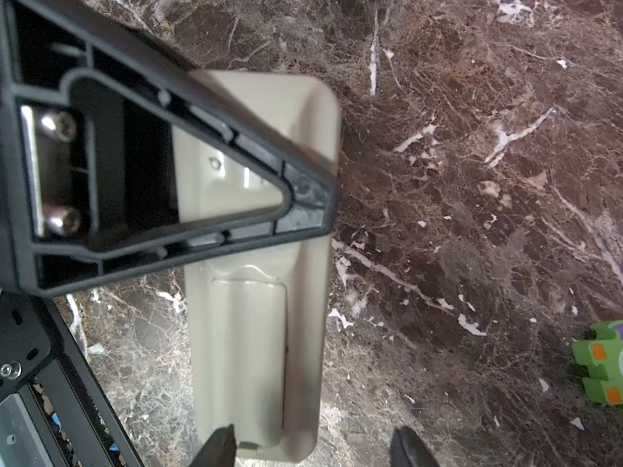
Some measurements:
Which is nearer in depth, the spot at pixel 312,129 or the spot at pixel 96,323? spot at pixel 312,129
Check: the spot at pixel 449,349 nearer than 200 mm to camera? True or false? False
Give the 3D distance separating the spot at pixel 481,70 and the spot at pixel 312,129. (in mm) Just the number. 269
